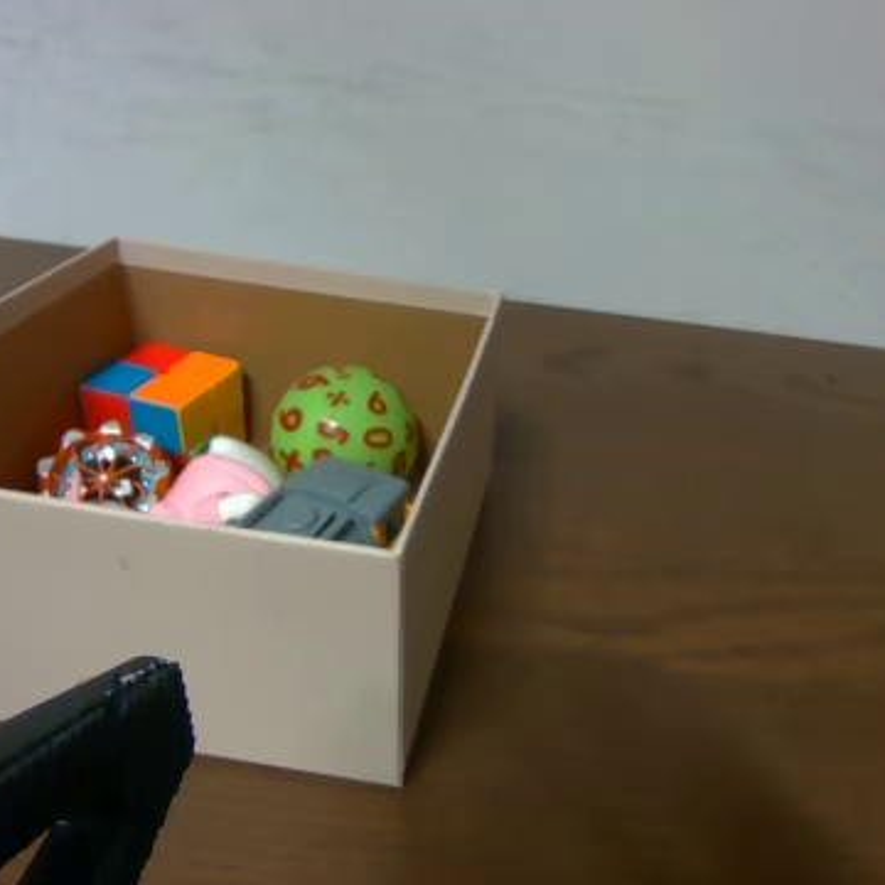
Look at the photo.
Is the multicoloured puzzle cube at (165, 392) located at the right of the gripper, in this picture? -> No
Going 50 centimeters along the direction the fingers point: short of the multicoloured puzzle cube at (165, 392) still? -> No
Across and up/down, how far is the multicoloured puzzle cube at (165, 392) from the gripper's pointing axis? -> 17.1 centimeters to the left / 5.3 centimeters down
